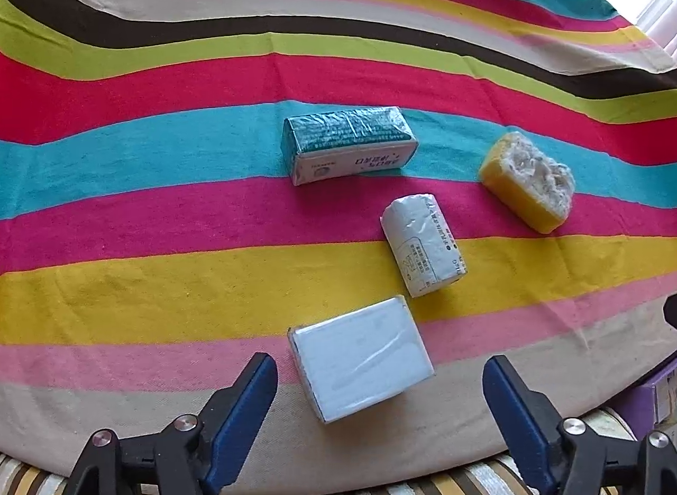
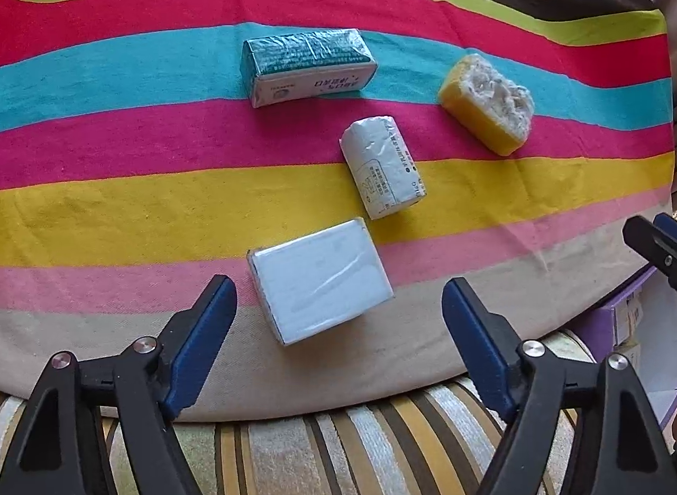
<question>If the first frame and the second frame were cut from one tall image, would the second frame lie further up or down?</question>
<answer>down</answer>
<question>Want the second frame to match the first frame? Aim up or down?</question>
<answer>up</answer>
